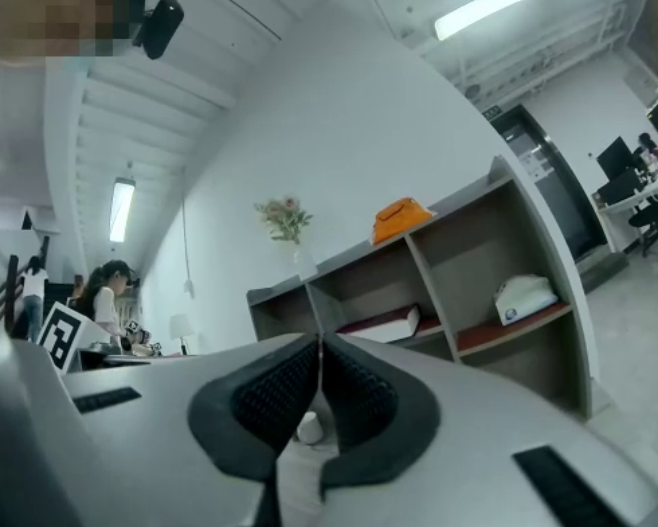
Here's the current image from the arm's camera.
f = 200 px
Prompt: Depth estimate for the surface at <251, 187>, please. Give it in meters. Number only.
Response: 0.985

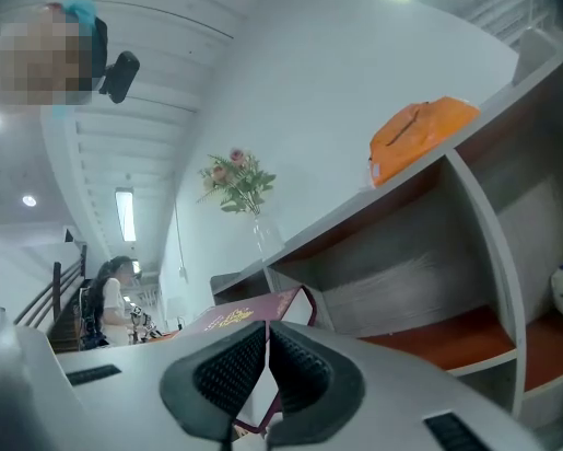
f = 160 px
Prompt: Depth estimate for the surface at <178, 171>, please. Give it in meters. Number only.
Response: 1.574

